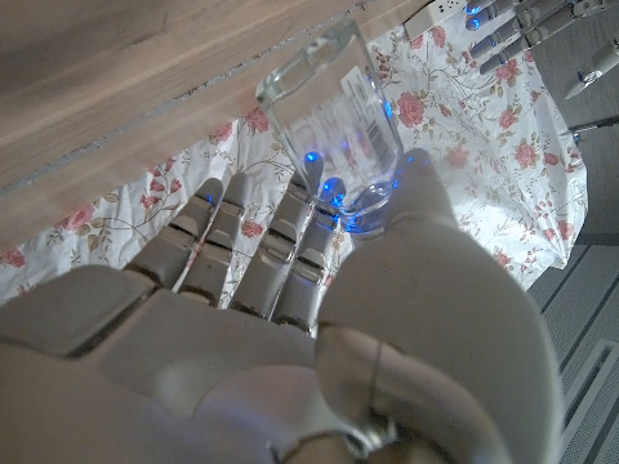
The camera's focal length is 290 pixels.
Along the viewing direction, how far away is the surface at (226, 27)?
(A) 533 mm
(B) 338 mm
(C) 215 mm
C
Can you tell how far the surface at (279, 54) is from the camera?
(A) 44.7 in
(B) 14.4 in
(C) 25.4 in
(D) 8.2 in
B
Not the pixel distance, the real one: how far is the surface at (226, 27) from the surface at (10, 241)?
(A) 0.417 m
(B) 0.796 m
A
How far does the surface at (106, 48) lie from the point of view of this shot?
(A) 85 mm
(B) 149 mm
B
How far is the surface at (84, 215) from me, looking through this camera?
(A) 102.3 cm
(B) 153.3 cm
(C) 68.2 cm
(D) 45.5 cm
D
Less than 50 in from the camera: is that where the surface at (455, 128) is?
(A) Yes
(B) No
A
